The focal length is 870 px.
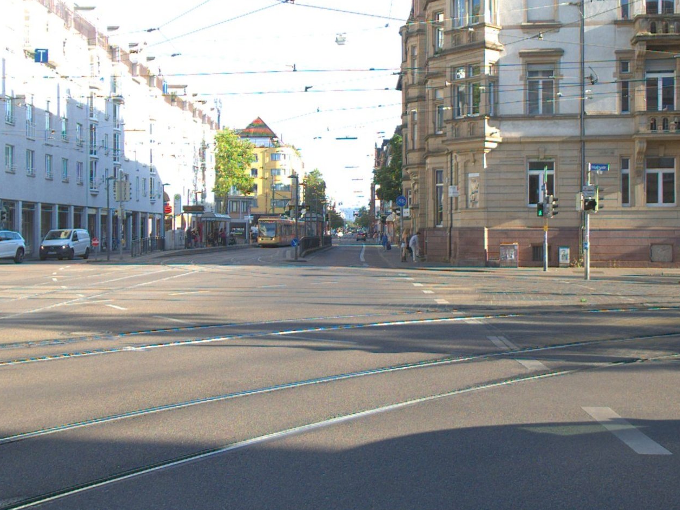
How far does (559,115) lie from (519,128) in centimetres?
183

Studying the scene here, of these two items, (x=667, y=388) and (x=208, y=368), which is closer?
(x=667, y=388)

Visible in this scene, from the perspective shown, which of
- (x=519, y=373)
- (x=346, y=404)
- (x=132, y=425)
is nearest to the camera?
(x=132, y=425)

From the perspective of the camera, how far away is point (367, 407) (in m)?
7.58

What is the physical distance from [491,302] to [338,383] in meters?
10.5

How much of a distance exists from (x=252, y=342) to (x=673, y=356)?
17.7 feet

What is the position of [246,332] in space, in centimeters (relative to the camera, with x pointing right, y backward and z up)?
(-140, -1315, -111)

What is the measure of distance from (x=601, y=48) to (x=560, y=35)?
1881 millimetres

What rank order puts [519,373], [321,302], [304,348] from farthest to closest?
[321,302] → [304,348] → [519,373]

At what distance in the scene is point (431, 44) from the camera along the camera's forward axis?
4597 cm

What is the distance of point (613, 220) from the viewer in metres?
38.2

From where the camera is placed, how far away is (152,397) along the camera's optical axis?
8013 millimetres

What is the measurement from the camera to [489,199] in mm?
39096

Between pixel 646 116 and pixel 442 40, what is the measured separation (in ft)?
49.3

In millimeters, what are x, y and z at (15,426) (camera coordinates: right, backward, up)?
(-2534, -6865, -1272)

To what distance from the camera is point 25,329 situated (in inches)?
534

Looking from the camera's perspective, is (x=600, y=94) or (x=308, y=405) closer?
(x=308, y=405)

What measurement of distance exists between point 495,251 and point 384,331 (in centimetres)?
2674

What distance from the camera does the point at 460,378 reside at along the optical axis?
8991 millimetres

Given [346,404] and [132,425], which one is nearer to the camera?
[132,425]

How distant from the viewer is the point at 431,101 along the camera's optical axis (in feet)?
151

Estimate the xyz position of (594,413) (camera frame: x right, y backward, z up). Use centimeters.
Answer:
(214, -739, -127)

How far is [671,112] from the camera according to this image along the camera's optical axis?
120 ft
